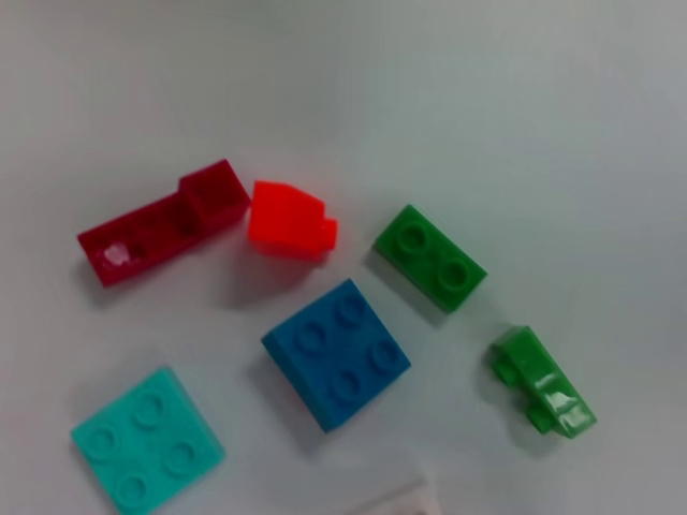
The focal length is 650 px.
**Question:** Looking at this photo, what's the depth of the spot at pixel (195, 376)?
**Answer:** 19.5 cm

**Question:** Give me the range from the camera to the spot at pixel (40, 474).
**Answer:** 19.1 cm

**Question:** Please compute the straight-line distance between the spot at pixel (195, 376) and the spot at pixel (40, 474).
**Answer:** 5.2 cm

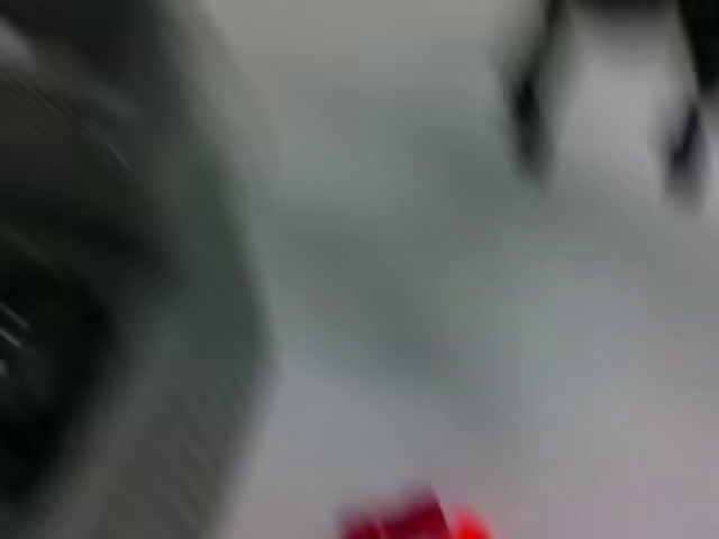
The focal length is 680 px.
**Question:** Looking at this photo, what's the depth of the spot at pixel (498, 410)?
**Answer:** 36.6 cm

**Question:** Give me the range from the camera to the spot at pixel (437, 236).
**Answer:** 41.3 cm

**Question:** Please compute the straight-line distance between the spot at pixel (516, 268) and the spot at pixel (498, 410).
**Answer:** 8.6 cm

